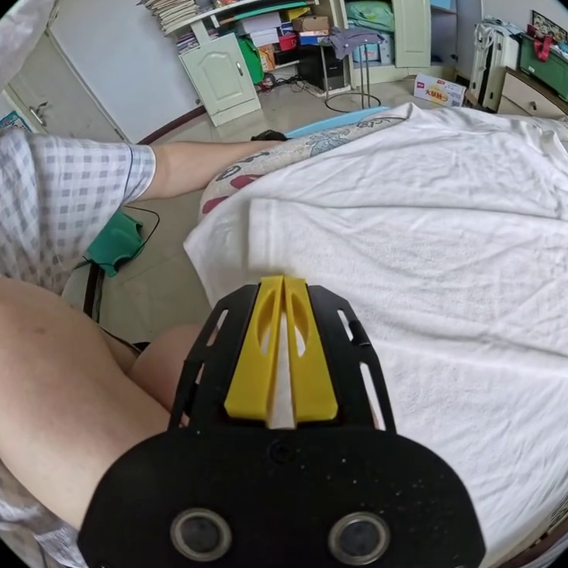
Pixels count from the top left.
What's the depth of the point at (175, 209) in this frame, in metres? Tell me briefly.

The estimated depth of the point at (175, 209) from the camera is 1.109 m.

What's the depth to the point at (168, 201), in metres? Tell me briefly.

Seen from the camera, the point at (168, 201) lies at a depth of 1.163 m.

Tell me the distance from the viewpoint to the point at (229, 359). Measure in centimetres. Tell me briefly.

The camera is separated from the point at (229, 359) by 7.3 cm.

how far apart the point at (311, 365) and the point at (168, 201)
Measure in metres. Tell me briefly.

distance from the point at (311, 365) to the point at (168, 201) is roughly 1.403 m

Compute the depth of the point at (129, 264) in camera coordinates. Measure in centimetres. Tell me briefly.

The depth of the point at (129, 264) is 105.4 cm.

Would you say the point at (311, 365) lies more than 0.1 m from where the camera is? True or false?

false

